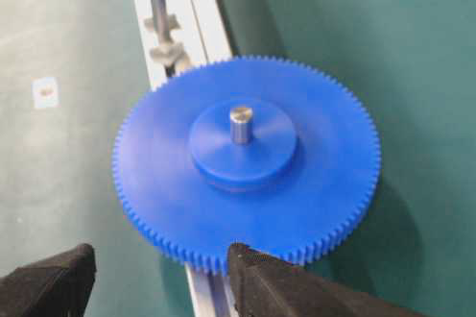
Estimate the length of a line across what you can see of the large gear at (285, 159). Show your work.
Physical size ≈ 14.5 cm
Endpoints: (115, 180), (378, 148)
Size in the image = √((378 - 115)² + (180 - 148)²) = 265 px
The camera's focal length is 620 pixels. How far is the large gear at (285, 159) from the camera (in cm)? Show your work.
Depth = focal length × physical size / size in the image = 620 × 14.5 / 265 = 33.9 cm
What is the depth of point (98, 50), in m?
0.49
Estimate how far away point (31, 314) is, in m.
0.10
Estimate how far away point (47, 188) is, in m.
0.42
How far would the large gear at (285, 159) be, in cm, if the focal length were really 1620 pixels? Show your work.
Depth = focal length × physical size / size in the image = 1620 × 14.5 / 265 = 88.6 cm
